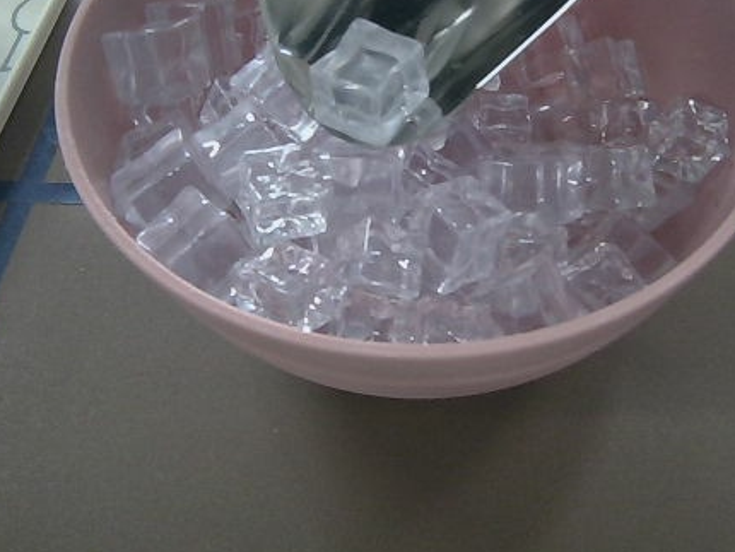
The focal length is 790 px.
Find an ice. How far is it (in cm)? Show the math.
Position in the image: (366, 101)
Endpoints: (332, 49), (409, 116)
Size in the image = √((409 − 332)² + (116 − 49)²) = 102 px
Real size ≈ 2.9 cm
Distance from the camera = focal length × real size / size in the image = 790 × 2.9 / 102 = 22.5 cm
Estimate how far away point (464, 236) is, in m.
0.213
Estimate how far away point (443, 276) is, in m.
0.210
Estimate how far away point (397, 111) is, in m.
0.224
